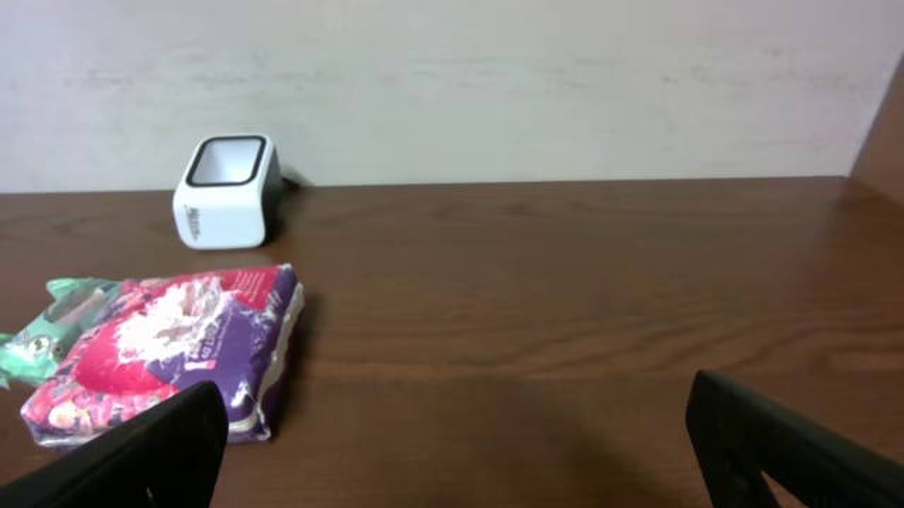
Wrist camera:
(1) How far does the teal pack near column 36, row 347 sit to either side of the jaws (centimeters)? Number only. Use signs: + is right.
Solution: -26.1
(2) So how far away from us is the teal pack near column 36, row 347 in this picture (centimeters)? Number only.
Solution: 28.6
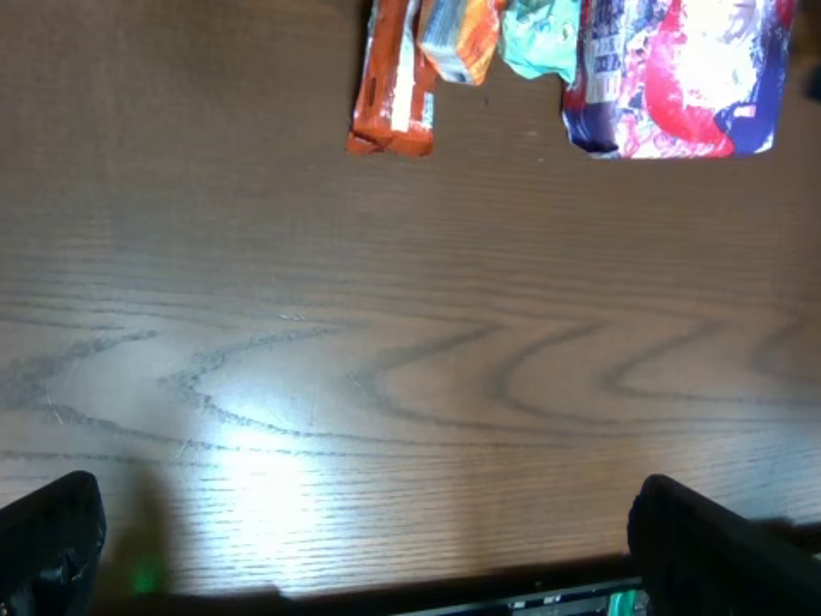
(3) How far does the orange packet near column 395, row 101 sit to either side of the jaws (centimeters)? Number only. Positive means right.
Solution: 1.8
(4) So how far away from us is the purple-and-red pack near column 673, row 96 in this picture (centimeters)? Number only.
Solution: 31.1
